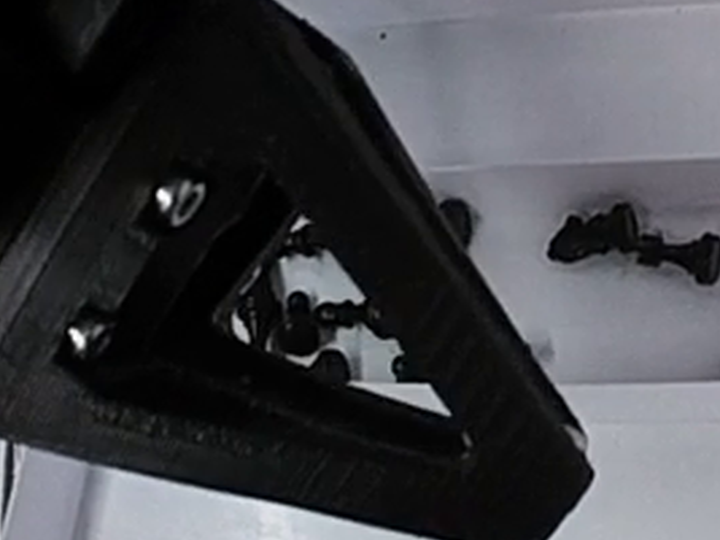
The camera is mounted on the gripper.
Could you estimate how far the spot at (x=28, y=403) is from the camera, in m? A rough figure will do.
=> Around 0.11 m.
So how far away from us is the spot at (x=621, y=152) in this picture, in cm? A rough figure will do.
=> Around 33 cm.
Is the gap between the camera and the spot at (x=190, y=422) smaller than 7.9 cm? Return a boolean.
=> False
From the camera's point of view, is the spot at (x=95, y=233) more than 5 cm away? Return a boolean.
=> True
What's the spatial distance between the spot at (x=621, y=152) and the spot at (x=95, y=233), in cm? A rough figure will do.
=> Around 27 cm.
